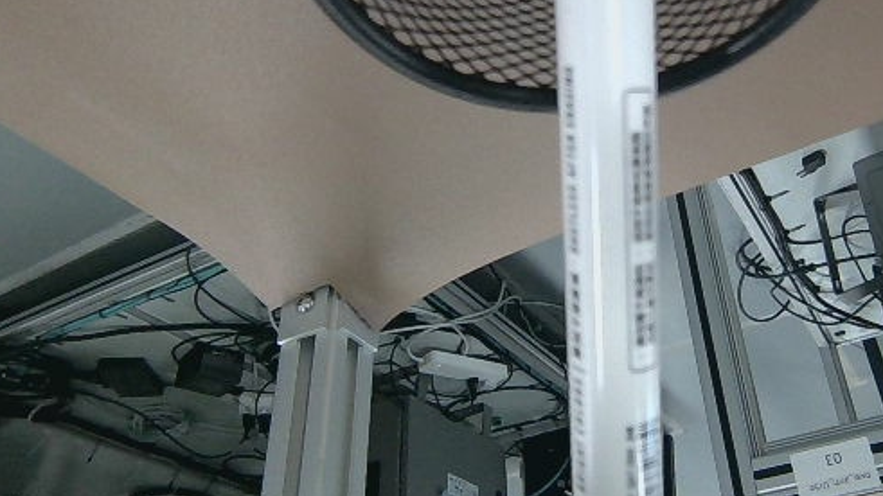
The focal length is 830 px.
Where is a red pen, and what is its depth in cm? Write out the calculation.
Position in the image: (605, 272)
Opposite edges: (565, 273), (657, 271)
Span in the image = sqrt((657 - 565)^2 + (273 - 271)^2) = 92 px
Physical span ≈ 1.4 cm
Depth = focal length * physical span / span in the image = 830 * 1.4 / 92 = 12.6 cm
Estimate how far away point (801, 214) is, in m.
1.725
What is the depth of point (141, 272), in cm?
175.3
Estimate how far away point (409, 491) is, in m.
1.928
